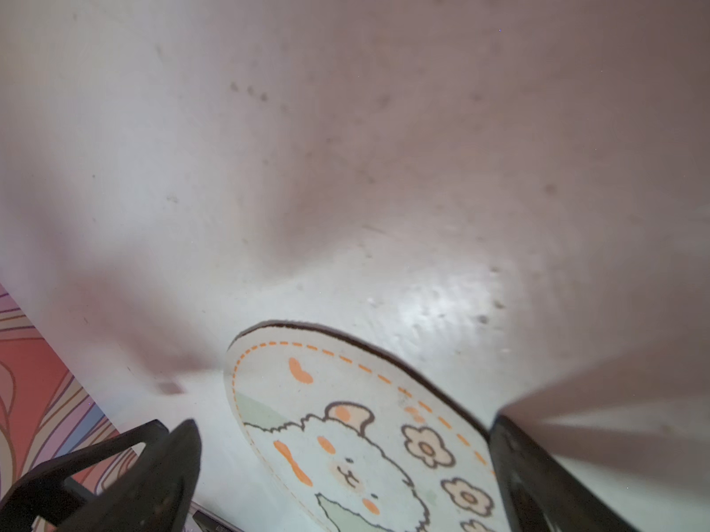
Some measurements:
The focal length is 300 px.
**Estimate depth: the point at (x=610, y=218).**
6.1 centimeters

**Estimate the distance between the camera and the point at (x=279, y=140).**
9.3 centimeters

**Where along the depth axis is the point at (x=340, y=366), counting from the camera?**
12.6 centimeters

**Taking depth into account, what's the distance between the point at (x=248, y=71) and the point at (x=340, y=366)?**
10.4 centimeters

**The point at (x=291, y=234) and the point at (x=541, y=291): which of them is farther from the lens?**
The point at (x=291, y=234)

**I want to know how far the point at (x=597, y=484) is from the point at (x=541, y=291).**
6.1 centimeters

